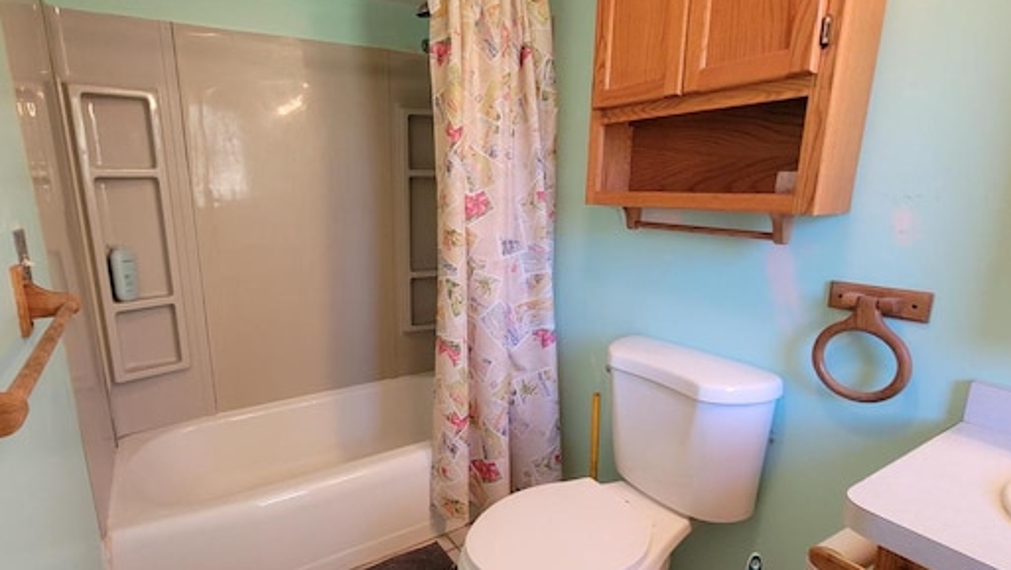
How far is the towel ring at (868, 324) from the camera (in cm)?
105.4
